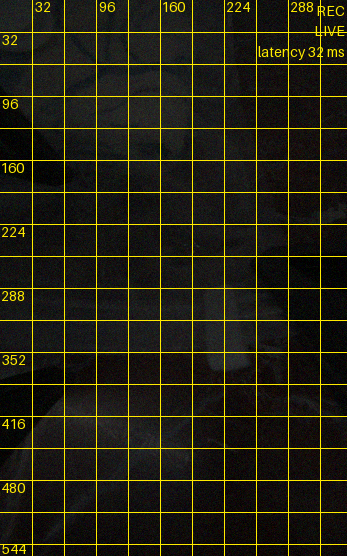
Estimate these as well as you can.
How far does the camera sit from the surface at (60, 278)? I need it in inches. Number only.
5.5

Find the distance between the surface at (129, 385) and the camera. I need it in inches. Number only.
4.7

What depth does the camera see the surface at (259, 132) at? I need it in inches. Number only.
7.2

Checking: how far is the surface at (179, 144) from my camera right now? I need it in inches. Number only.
5.9

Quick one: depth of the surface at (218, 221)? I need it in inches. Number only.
6.1

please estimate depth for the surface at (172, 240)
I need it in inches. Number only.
5.9

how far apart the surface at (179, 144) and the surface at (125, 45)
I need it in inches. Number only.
3.9

